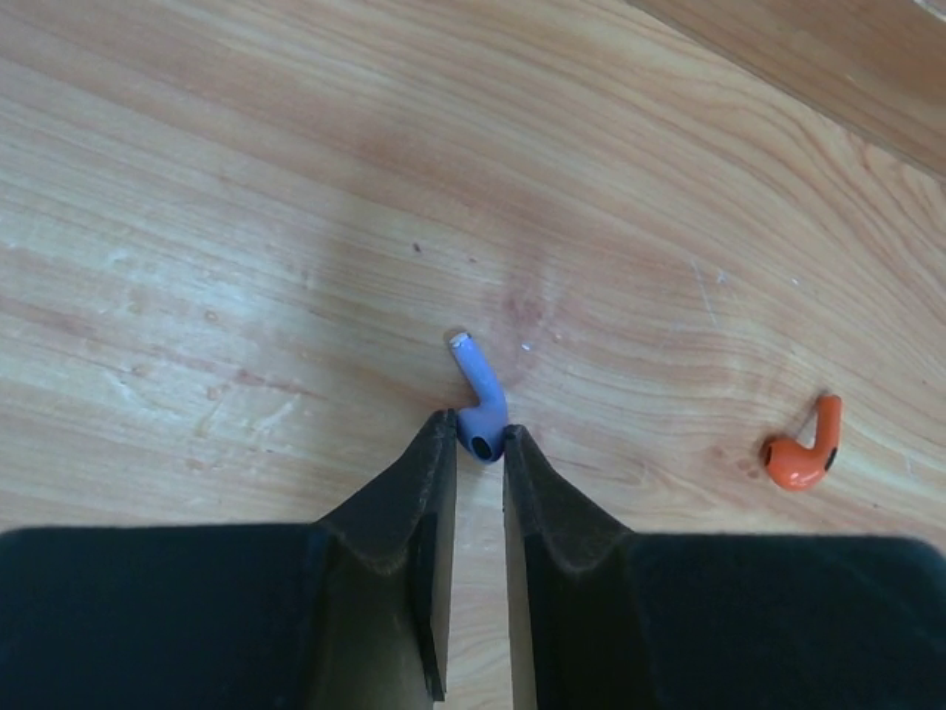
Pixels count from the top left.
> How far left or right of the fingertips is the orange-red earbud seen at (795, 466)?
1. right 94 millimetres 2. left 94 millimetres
1
